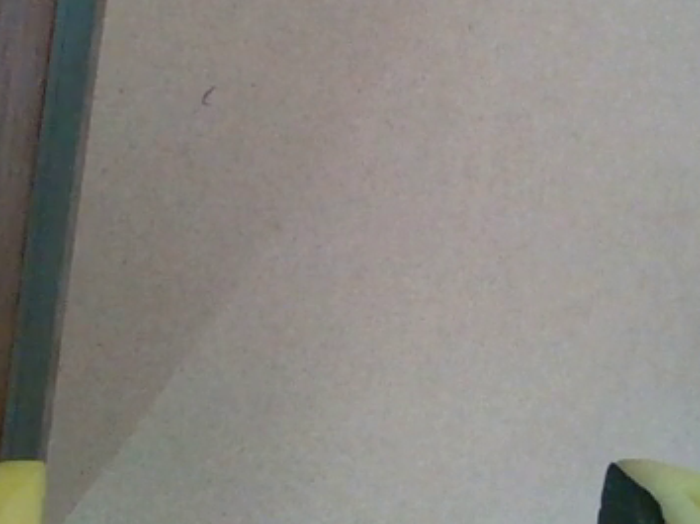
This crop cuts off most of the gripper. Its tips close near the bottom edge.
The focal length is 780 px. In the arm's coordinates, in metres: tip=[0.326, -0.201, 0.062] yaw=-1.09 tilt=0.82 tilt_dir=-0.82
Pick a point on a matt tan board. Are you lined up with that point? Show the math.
Matt tan board: pixel (497, 50)
Where the gripper would land, going straight down: (160, 394)
Offset right in the image: about 0.089 m
Offset up in the image: about 0.049 m
Image right, in the arm's axes = (cos(yaw), sin(yaw)) = (cos(-1.09), sin(-1.09)) = (0.462, -0.887)
Image up, in the arm's axes = (-sin(yaw), cos(yaw)) = (0.887, 0.462)
Move = offset right * image right + offset up * image up = 0.089 * (0.462, -0.887) + 0.049 * (0.887, 0.462) = (0.085, -0.056) m
New position = tip + move = (0.326, -0.201) + (0.085, -0.056) = (0.411, -0.257) m
Length of the move = sqrt(0.085^2 + (-0.056)^2) = 0.102 m
Lined up (within 0.02 m)? 0.102 >= 0.02, so no
